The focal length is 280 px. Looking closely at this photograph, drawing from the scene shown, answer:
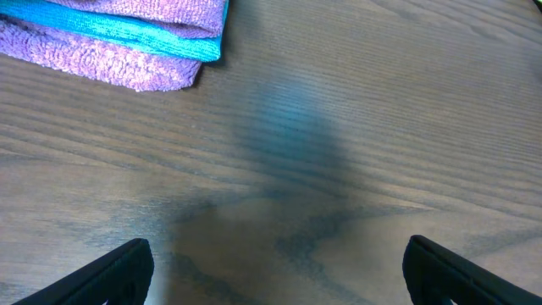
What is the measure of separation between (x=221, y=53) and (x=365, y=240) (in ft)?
0.544

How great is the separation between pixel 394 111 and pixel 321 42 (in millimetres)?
81

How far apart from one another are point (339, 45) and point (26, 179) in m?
0.234

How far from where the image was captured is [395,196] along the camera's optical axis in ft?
0.625

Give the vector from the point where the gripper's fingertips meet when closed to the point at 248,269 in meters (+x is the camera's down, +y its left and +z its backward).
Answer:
(0.034, 0.013, -0.063)

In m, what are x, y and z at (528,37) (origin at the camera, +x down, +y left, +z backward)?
(-0.117, -0.259, -0.276)

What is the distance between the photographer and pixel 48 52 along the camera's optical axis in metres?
0.167

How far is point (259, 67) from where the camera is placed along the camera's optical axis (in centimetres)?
20.8

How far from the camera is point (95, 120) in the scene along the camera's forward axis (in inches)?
6.78

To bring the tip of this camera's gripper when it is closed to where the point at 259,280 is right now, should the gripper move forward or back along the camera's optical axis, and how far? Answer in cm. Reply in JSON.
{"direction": "forward", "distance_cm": 6.3}

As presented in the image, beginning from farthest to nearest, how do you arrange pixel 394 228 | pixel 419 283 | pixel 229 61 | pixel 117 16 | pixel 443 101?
pixel 443 101 → pixel 229 61 → pixel 394 228 → pixel 117 16 → pixel 419 283

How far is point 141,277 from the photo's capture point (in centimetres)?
9.4

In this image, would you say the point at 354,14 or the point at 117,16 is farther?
the point at 354,14

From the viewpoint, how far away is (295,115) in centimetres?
19.9

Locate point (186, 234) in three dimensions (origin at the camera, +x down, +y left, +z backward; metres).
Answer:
(0.047, 0.050, -0.159)

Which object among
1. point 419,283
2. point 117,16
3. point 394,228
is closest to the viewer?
point 419,283

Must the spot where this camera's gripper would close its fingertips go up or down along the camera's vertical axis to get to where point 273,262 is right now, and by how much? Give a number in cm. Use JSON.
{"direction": "down", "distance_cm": 3.1}

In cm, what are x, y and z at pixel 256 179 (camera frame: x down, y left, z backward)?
(1.7, 1.1, -17.8)

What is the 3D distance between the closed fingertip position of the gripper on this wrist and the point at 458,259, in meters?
0.055

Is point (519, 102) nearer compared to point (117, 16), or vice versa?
point (117, 16)

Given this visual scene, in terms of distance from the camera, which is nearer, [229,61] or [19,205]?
[19,205]

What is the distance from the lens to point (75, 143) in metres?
0.165

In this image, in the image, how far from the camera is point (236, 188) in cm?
17.3

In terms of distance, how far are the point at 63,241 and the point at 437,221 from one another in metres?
0.232

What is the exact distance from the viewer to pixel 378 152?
201 millimetres

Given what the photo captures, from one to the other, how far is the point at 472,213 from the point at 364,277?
98 mm

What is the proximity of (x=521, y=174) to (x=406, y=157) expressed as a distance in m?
0.100
